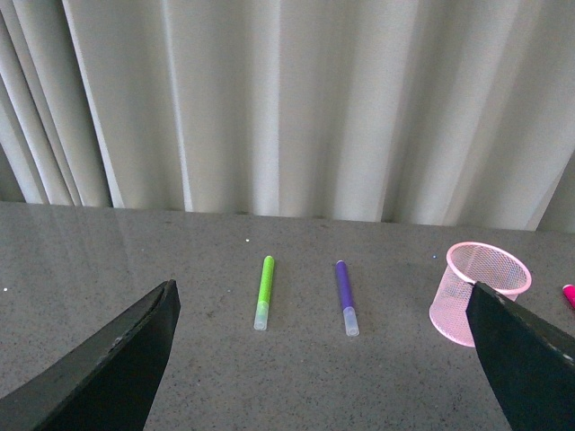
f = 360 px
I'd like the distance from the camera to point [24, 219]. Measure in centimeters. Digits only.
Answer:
63.8
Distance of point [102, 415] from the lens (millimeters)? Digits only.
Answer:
67
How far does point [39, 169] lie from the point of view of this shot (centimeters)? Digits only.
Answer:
64.3
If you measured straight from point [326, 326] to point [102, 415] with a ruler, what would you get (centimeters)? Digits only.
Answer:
40.2
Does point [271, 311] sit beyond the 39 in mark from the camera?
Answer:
no
